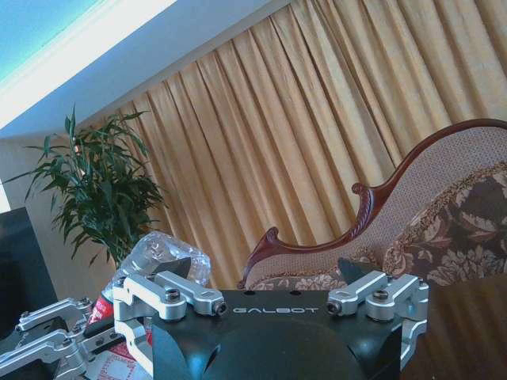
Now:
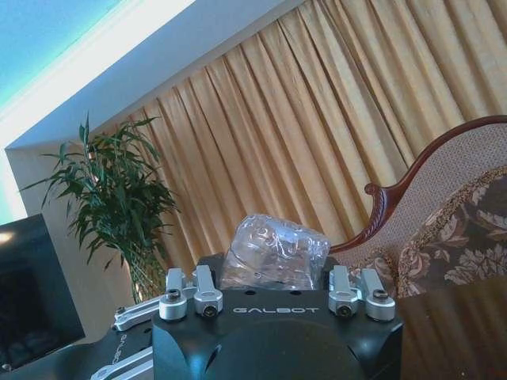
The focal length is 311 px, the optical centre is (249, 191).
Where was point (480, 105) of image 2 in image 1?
[467, 108]
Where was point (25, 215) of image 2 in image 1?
[8, 208]
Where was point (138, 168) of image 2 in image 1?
[125, 162]
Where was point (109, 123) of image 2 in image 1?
[97, 116]
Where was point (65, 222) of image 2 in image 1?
[49, 216]
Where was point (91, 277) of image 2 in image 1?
[76, 272]
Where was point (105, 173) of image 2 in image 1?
[92, 167]
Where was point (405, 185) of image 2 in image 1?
[392, 185]
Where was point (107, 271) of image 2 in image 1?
[92, 266]
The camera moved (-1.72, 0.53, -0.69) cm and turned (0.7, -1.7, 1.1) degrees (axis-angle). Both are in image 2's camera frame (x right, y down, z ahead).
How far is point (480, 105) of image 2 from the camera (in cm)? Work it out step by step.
In image 1: (467, 108)
Lens distortion: small
With the camera's turn undone = (467, 108) rotated by (-0.7, 1.7, -1.1) degrees = (479, 106)
Parallax in x = 479 − 480 = -1 px, too small to triangulate
Estimated depth ≈ 190.5 cm
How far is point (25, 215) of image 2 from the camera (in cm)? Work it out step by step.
In image 1: (8, 208)
Lens distortion: small
With the camera's turn undone = (8, 208) rotated by (-0.7, 1.7, -1.1) degrees = (23, 216)
Parallax in x = 23 − 25 = -2 px, too small to triangulate
Estimated depth ≈ 236.0 cm
